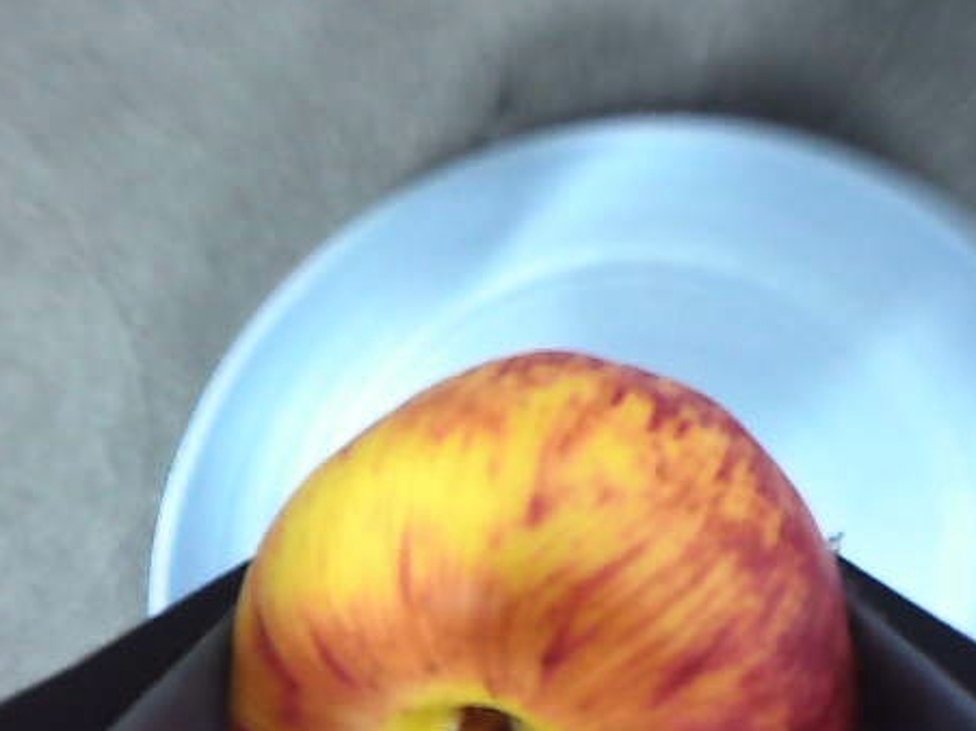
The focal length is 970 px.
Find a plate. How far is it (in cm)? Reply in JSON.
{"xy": [747, 262], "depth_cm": 21.2}
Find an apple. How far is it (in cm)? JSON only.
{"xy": [546, 608], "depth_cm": 8.5}
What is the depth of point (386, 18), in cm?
19.8
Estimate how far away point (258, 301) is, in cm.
20.5
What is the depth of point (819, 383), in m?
0.223
